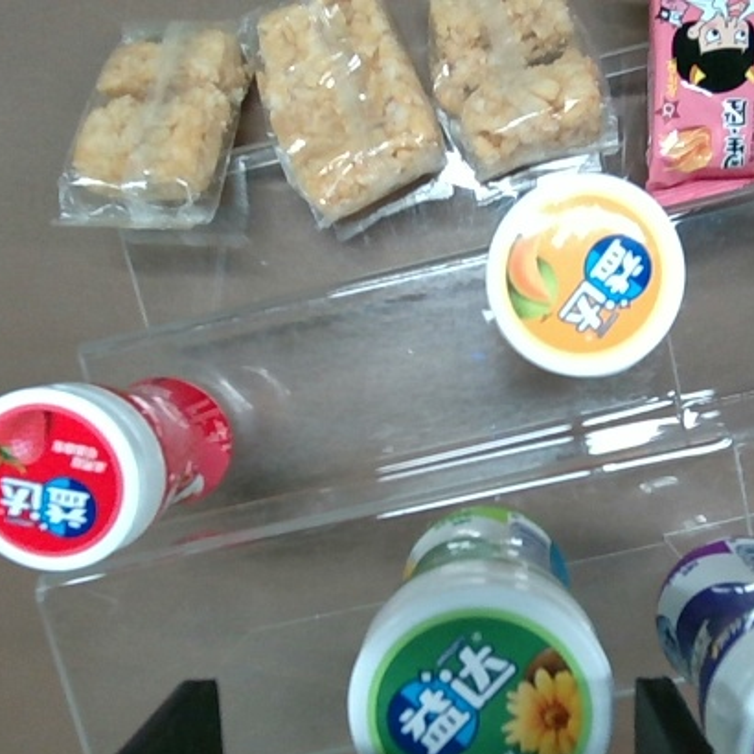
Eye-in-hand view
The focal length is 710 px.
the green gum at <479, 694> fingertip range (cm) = 1.7
